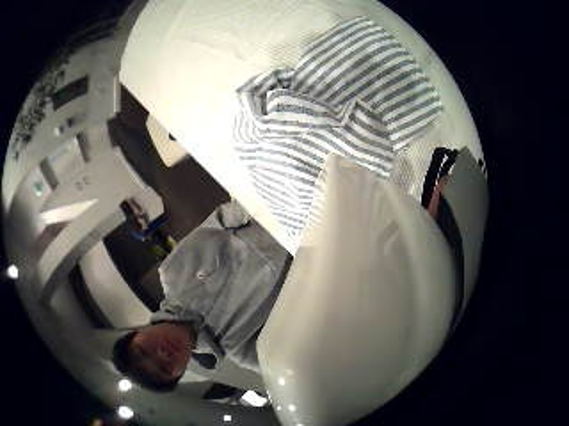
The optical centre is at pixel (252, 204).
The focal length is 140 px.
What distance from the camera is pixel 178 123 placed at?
0.278 meters

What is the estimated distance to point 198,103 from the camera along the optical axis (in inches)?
8.86

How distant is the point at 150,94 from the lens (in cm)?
26.0

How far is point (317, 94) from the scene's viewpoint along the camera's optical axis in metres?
0.116

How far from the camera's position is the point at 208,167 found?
31.5cm

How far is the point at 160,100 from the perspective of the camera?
0.258 metres

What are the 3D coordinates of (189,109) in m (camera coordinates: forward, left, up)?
(0.242, 0.135, 0.204)

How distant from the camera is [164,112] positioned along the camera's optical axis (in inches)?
10.95

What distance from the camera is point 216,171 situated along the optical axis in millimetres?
309

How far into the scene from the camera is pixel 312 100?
85 millimetres
